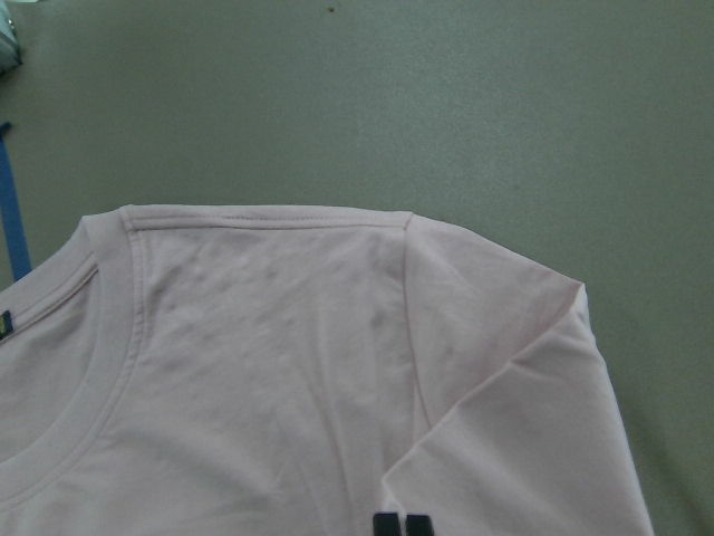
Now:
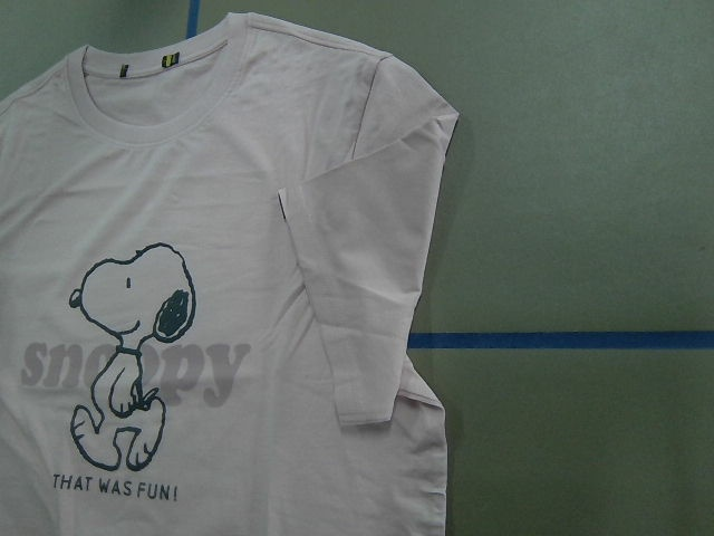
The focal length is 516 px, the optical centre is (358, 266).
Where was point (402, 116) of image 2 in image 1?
[481, 315]
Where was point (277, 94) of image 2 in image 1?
[229, 336]
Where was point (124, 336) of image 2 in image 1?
out of view
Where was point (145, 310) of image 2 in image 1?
out of view
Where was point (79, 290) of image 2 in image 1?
out of view
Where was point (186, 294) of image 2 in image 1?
out of view
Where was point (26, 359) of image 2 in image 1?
out of view
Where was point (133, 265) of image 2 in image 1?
out of view
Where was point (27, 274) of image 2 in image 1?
out of view
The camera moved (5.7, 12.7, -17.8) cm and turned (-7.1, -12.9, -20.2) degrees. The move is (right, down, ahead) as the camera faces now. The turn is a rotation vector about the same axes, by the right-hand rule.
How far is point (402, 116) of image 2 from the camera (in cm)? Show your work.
Match in image 1: (481, 315)
Lens distortion: small
Corrected for the turn = (481, 315) rotated by (7.1, 12.9, 20.2) degrees = (593, 317)
Disparity in y = 317 - 116 = 201 px
Pixels from centre = 317 - 266 = 51 px
Depth = (focal length * move down - pixels from centre * move ahead) / disparity = (516 * 12.7 - 51 * (-17.8)) / 201 = (6553.2 - (-907.8)) / 201 = 7461 / 201 = 37.1 cm
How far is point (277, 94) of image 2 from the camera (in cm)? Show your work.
Match in image 1: (229, 336)
Lens distortion: small
Corrected for the turn = (229, 336) rotated by (7.1, 12.9, 20.2) degrees = (341, 244)
Disparity in y = 244 - 94 = 150 px
Pixels from centre = 244 - 266 = -22 px
Depth = (focal length * move down - pixels from centre * move ahead) / disparity = (516 * 12.7 - (-22) * (-17.8)) / 150 = (6553.2 - 391.6) / 150 = 6161.6 / 150 = 41.1 cm
